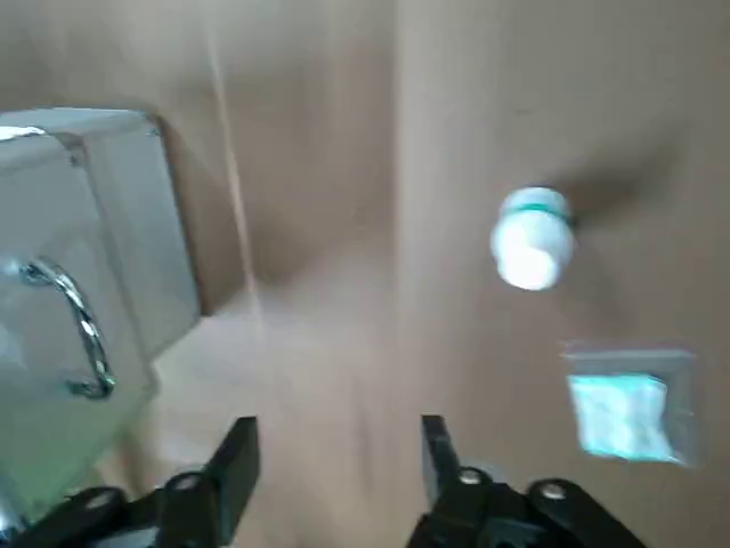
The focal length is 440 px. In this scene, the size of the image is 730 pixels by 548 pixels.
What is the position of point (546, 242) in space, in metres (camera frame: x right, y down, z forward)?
(0.109, -0.020, 0.266)

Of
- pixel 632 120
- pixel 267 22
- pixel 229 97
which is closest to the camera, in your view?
pixel 632 120

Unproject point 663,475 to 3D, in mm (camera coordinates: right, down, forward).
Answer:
(274, 184, 405)

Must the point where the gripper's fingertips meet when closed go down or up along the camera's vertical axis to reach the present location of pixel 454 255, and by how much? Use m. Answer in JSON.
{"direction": "up", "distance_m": 0.073}

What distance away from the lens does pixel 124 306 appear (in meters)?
0.42

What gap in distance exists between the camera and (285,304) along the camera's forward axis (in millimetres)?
484

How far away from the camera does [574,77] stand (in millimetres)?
294

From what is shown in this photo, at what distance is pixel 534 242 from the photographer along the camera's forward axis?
26.6 centimetres

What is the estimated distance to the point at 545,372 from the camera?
40.2 cm

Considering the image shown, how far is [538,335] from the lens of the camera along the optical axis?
389 millimetres

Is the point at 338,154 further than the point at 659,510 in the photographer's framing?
No

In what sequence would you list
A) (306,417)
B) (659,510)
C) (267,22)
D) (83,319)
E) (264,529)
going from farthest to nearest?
(264,529), (306,417), (659,510), (267,22), (83,319)

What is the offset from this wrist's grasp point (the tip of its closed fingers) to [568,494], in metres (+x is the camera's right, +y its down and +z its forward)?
(0.052, -0.007, -0.060)

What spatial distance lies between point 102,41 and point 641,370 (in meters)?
0.57

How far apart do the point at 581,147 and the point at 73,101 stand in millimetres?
499

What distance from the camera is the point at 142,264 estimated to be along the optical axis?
43.4 centimetres

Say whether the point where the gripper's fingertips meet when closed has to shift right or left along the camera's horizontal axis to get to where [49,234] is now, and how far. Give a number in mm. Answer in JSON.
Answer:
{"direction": "left", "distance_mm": 219}

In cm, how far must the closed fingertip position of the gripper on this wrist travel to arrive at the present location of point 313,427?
43.4

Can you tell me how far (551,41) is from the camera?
290 millimetres

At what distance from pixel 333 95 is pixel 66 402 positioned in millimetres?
316

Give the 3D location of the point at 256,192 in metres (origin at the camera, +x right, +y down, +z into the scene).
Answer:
(-0.108, -0.082, 0.431)

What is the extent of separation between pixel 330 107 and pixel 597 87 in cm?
19.9

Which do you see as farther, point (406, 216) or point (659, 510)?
point (659, 510)

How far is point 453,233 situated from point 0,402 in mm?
342

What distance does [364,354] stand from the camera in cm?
47.4

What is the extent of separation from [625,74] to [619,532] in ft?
0.96

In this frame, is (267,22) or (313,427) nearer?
(267,22)
